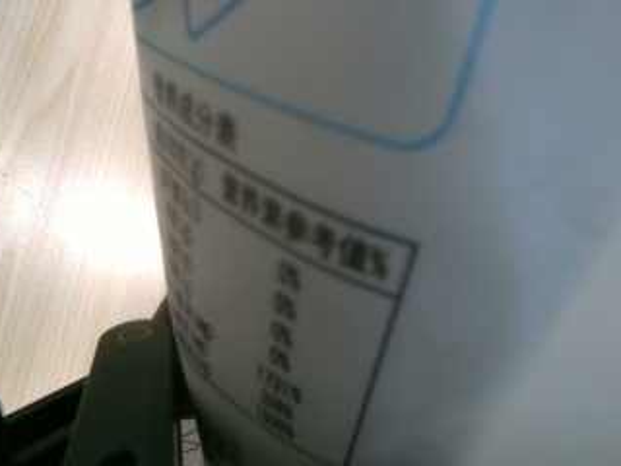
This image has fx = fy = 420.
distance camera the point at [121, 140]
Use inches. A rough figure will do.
Approx. 9 in.
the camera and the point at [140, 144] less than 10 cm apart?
No.
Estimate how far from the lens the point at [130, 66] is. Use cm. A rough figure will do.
Approx. 24 cm.
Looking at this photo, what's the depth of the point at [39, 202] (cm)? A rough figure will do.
Approx. 18 cm.
